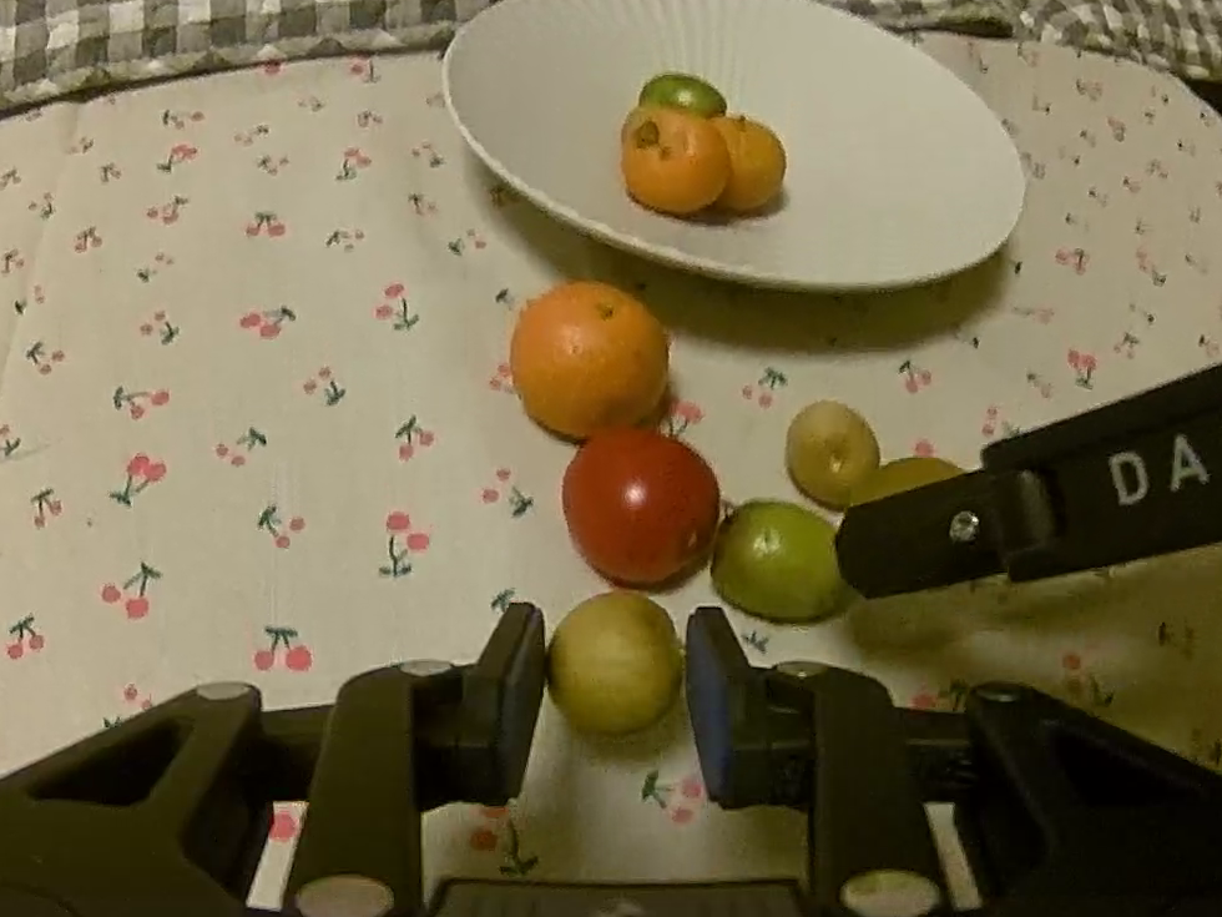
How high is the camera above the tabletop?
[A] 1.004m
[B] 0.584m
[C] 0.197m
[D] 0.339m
[C]
